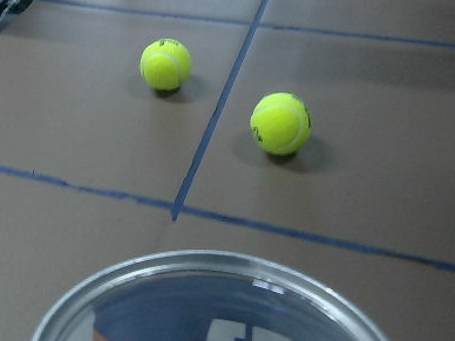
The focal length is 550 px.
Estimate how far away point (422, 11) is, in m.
0.874
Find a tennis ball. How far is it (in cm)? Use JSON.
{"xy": [282, 122], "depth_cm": 59.6}
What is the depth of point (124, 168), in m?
0.631
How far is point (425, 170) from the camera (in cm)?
59.4
